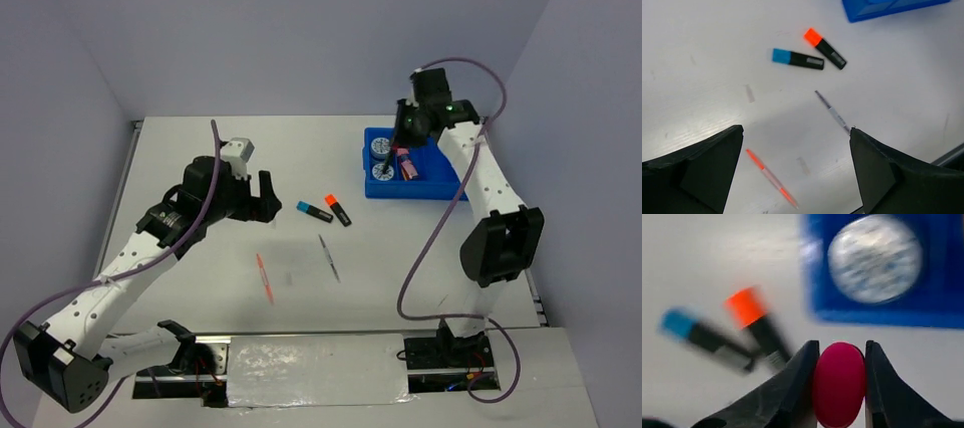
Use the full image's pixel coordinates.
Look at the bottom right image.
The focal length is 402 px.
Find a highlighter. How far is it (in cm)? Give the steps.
Position in the image: (840, 386)
Endpoints: (812, 386), (865, 386)
Span in pixels = 865 - 812 = 53 px
Real span ≈ 1.3 cm
Distance = focal length · real span / span in pixels = 402 · 1.3 / 53 = 9.9 cm
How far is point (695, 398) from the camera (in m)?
0.437
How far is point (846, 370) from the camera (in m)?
0.111
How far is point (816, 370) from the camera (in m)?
0.111
